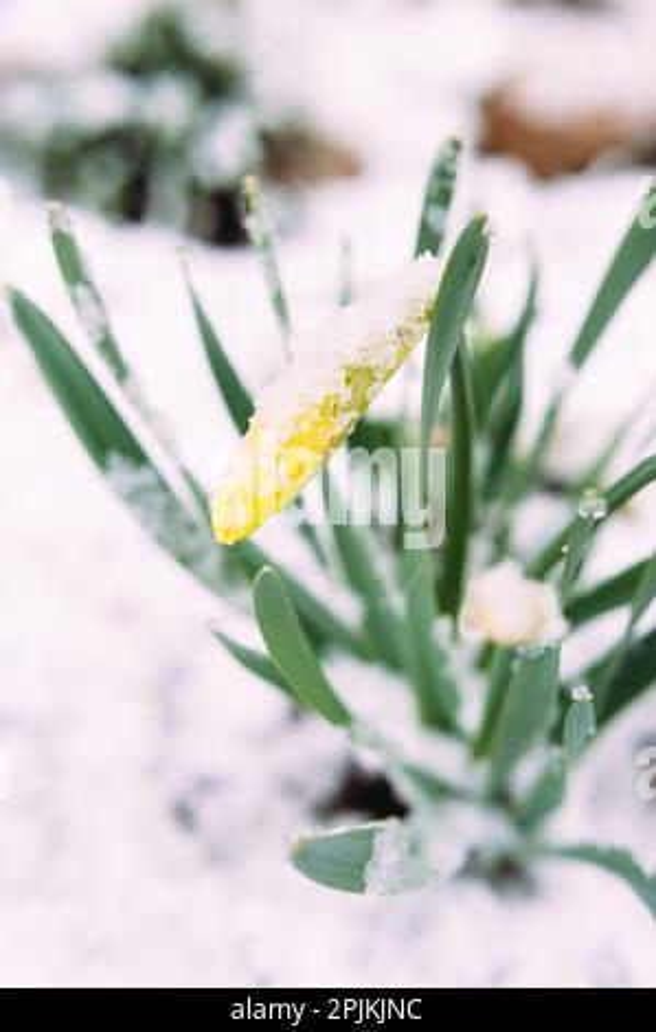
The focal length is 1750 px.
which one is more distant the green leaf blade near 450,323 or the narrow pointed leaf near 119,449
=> The narrow pointed leaf
